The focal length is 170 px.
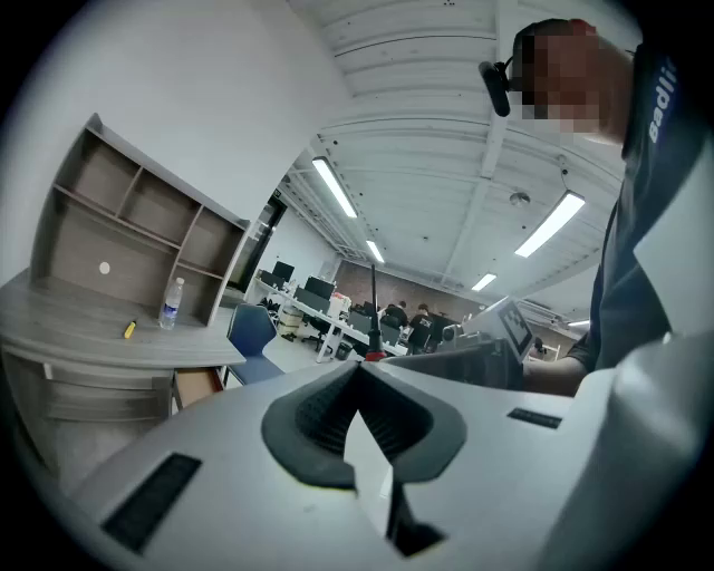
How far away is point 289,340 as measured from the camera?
9.646ft

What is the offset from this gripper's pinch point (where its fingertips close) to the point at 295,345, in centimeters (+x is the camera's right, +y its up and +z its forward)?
(-113.5, -107.6, 275.3)

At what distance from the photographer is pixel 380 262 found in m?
4.714

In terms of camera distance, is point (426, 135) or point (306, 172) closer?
point (426, 135)

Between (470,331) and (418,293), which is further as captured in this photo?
(418,293)

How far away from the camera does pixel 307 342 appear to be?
3.219 meters

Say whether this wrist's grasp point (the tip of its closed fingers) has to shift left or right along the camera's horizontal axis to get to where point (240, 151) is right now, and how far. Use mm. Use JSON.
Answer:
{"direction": "left", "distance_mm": 619}

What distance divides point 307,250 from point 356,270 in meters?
1.531

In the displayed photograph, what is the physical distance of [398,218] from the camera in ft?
9.569

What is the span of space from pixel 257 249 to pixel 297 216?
1275 millimetres

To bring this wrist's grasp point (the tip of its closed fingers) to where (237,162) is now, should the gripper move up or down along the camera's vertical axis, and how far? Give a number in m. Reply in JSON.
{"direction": "up", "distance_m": 0.686}

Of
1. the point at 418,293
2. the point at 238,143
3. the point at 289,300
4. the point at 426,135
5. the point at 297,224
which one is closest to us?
the point at 238,143

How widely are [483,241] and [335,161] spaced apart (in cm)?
270.9

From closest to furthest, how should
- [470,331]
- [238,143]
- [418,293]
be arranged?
[470,331]
[238,143]
[418,293]

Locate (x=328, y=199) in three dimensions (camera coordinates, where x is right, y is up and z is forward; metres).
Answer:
(-0.571, 1.685, 3.140)

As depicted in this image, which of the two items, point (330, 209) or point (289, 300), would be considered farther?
point (330, 209)

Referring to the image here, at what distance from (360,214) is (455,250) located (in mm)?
1973

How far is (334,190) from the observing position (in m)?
2.132

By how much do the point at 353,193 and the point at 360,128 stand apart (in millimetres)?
1263

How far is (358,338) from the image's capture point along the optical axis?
7.965 feet

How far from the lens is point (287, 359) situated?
221.3 cm

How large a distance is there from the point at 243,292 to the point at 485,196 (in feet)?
15.215

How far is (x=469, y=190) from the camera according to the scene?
1.708 metres

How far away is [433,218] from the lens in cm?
252.1

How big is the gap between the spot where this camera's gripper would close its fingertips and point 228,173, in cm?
105.3

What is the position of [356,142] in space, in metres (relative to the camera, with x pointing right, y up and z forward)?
(-0.009, 1.728, 1.709)

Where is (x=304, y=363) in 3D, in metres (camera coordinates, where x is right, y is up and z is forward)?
(-0.803, -1.210, 2.349)
